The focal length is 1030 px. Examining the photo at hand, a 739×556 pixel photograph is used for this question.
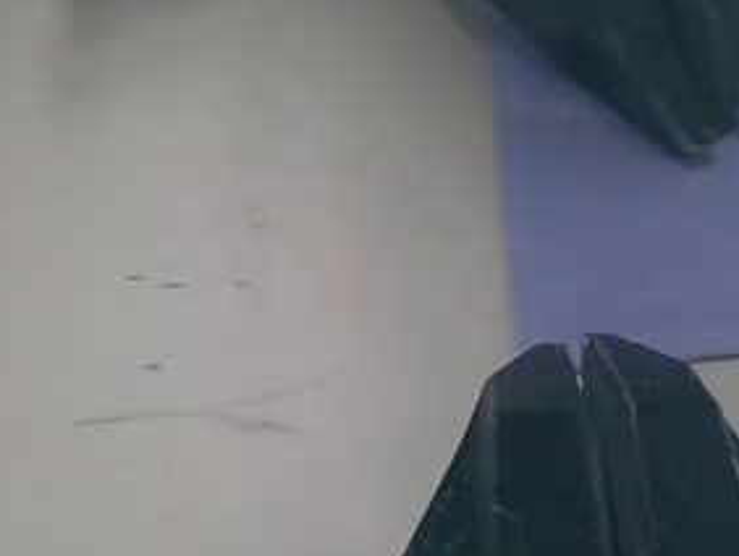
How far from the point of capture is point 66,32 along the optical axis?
0.157m

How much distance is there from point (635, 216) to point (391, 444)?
0.039m

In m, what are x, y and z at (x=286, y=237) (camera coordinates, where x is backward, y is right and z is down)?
(-0.129, -0.010, -0.005)

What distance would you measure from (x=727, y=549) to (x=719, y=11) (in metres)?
0.064

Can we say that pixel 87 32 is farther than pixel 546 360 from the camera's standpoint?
Yes

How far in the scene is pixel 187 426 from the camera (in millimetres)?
117

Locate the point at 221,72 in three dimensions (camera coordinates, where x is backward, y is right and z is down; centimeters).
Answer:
(-14.7, -2.0, -2.9)

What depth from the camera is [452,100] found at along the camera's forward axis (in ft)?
0.444

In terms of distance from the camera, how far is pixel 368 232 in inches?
5.00

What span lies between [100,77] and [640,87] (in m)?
0.080

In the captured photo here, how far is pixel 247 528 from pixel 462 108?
60 mm

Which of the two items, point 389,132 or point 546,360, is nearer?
point 546,360

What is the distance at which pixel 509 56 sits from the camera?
13.6cm

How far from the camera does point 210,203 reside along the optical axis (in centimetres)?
13.4

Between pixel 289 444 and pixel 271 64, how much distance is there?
58mm

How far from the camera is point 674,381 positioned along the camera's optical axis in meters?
0.078

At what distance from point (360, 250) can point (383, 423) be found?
0.023 m

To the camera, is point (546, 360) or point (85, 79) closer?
point (546, 360)

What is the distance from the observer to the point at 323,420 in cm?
11.4

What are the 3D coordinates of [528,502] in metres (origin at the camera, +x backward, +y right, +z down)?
(-0.069, 0.011, 0.015)

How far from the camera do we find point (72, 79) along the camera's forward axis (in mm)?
152
